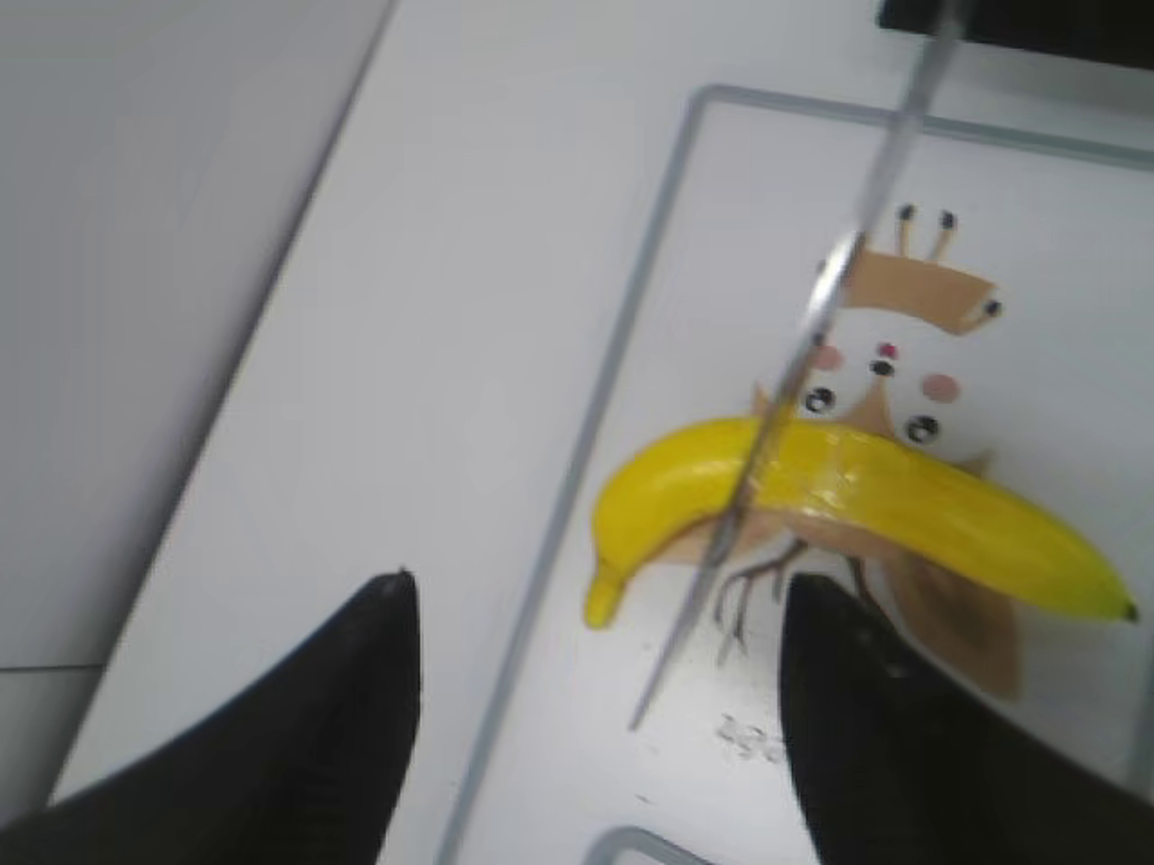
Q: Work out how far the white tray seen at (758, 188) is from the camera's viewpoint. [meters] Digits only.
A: 0.381
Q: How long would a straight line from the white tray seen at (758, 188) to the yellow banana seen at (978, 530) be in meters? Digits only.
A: 0.170
